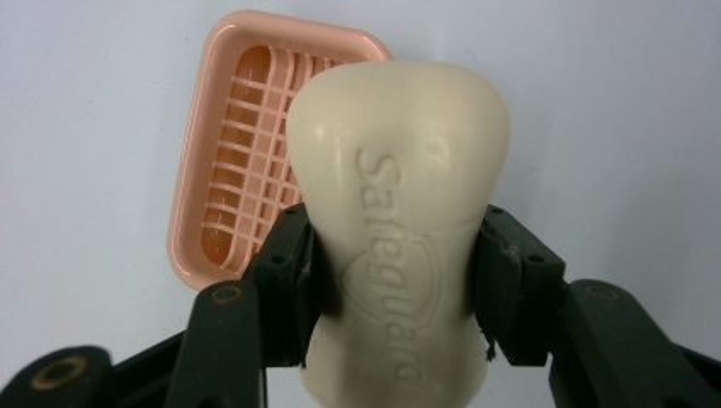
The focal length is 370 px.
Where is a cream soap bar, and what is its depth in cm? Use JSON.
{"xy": [398, 123], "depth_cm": 7.6}
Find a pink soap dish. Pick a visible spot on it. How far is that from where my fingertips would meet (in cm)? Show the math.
Where the fingertips would meet: pixel (392, 228), depth: about 11.4 cm
Pink soap dish: pixel (266, 51), depth: about 16.1 cm
Ahead = object depth - fingertip depth = 16.1 - 11.4 = 4.7 cm
Right of the fingertips: about -5.1 cm
Down from the fingertips: about -7.4 cm
Straight-line distance = sqrt(ahead^2 + right^2 + down^2) = sqrt(4.7^2 + (-5.1)^2 + (-7.4)^2) = 10.1 cm
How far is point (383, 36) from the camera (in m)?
0.16
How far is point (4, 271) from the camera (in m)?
0.24
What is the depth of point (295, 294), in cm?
7.3
